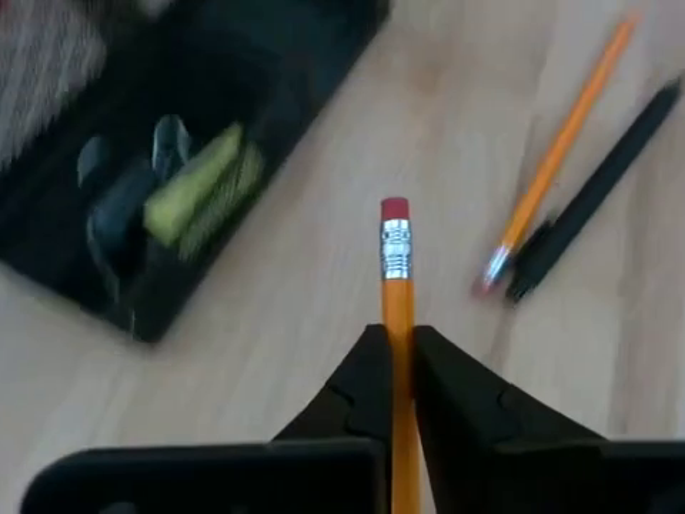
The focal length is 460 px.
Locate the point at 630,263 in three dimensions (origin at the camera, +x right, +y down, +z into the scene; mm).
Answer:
(115, 3, 180)

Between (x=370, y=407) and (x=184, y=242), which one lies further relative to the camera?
(x=184, y=242)

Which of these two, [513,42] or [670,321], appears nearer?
[670,321]

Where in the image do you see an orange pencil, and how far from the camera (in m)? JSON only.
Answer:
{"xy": [394, 286], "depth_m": 0.103}

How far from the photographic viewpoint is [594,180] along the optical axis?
19.3cm

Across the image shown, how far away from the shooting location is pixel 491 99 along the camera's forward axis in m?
0.217

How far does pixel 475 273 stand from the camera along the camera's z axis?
18.1 cm

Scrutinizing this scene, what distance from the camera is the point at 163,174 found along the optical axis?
0.572ft

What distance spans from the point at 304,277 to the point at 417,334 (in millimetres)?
91

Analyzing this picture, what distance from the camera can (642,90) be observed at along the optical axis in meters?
0.216

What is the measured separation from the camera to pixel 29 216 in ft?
0.547

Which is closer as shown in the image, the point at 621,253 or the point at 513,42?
the point at 621,253

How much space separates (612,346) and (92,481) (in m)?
0.179

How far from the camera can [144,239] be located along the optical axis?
0.170 meters

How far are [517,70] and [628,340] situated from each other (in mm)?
136

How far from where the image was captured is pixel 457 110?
0.214 meters

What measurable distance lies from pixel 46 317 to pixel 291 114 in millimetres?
130

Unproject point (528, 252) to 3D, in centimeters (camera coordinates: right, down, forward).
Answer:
(7.4, -0.2, 18.1)
